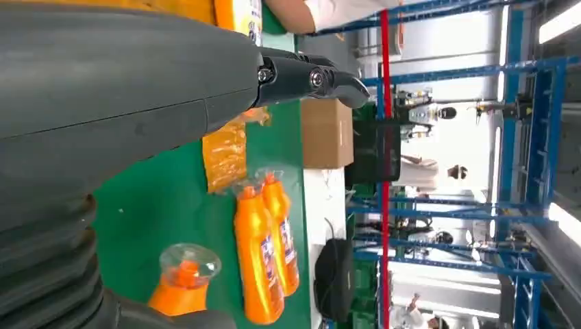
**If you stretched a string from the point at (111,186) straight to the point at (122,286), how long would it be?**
approx. 12.2 cm

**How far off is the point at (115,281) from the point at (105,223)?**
approx. 7.2 cm

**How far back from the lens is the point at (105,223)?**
approx. 33.5 cm

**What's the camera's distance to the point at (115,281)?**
approx. 34.6 cm

